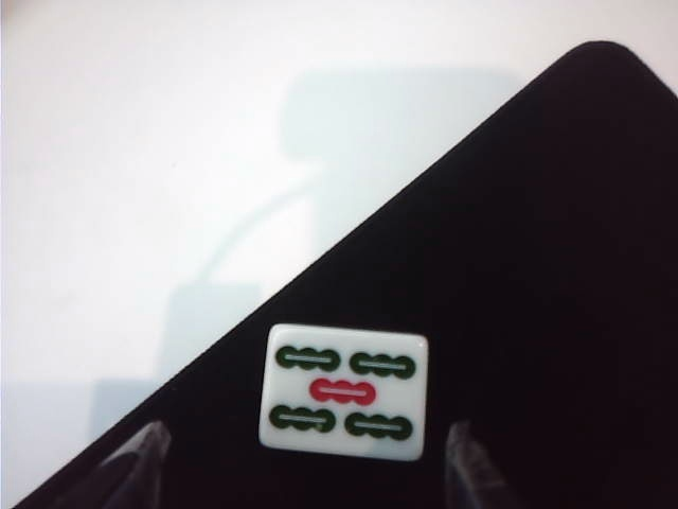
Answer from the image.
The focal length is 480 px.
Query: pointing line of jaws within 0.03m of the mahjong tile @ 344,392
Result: yes
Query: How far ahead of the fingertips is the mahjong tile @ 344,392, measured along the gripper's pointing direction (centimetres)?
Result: 3cm
